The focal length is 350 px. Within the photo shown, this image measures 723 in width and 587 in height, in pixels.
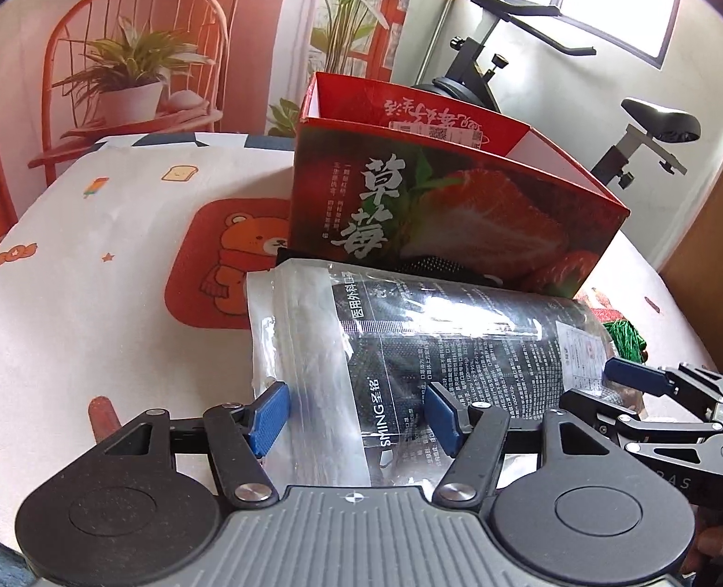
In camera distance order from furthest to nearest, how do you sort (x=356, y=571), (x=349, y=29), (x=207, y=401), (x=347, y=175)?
(x=349, y=29), (x=347, y=175), (x=207, y=401), (x=356, y=571)

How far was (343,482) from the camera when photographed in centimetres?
12.9

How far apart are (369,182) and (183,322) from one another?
0.548ft

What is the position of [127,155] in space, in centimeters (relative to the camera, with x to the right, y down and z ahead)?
(-34.4, -21.0, 40.0)

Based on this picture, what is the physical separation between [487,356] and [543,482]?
12.3cm

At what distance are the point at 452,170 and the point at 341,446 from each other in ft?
0.636

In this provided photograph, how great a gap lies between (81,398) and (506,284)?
36.5 centimetres

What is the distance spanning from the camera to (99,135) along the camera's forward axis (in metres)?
0.524

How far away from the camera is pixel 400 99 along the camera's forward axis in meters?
0.391

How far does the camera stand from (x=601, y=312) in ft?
1.147

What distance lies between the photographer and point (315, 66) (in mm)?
744

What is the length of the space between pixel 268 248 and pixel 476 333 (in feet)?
0.658

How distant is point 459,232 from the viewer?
0.887 feet

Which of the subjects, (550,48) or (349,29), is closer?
(349,29)

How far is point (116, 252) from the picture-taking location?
0.260 metres

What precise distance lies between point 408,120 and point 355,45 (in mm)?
567

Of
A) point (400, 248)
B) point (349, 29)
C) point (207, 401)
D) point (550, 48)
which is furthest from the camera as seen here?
point (550, 48)

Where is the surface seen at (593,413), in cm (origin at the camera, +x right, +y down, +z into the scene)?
(13.6, 6.8, 16.1)

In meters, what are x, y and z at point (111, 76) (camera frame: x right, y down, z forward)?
(-0.495, -0.445, 0.455)

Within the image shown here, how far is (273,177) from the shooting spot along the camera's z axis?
40.3cm

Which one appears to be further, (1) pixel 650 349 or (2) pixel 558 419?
(1) pixel 650 349

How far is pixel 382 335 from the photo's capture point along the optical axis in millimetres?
167

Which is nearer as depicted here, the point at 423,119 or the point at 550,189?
the point at 550,189
